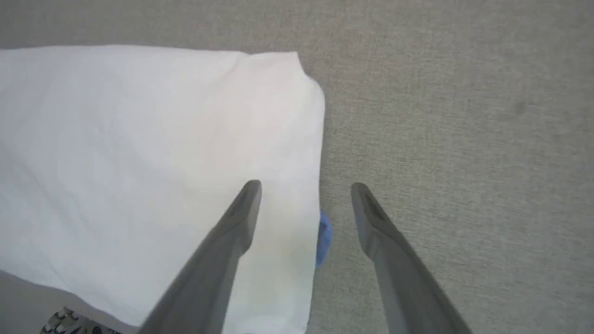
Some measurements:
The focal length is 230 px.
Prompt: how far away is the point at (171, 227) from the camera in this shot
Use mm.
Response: Somewhere near 149 millimeters.

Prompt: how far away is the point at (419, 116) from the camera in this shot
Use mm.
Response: Somewhere near 140 millimeters.

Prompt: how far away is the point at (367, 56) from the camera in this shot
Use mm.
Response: Somewhere near 151 millimeters.

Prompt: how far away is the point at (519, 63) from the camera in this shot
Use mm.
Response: Somewhere near 134 millimeters.

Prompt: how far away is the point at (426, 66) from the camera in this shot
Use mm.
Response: Somewhere near 143 millimeters.

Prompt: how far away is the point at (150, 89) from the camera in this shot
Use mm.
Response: Somewhere near 160 millimeters.

